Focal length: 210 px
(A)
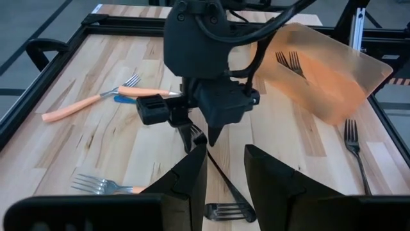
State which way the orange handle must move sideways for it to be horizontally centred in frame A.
right

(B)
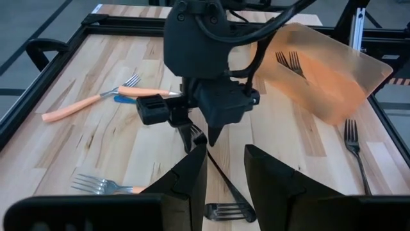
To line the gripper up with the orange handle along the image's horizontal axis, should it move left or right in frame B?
left

